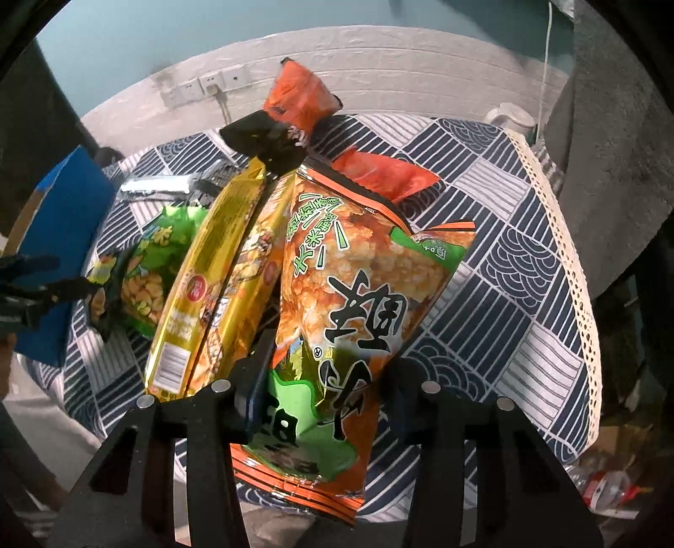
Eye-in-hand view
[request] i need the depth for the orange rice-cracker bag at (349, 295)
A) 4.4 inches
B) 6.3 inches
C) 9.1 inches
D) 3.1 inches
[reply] D)
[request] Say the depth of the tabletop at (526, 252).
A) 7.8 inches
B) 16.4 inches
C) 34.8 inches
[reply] A)
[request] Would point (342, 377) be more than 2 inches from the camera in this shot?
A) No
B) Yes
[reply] B)
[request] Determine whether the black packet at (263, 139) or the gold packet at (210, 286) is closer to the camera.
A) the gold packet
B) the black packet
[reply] A)
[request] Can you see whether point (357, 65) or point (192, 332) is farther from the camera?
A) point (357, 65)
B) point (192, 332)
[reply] A)
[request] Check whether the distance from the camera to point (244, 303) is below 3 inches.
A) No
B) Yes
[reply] A)
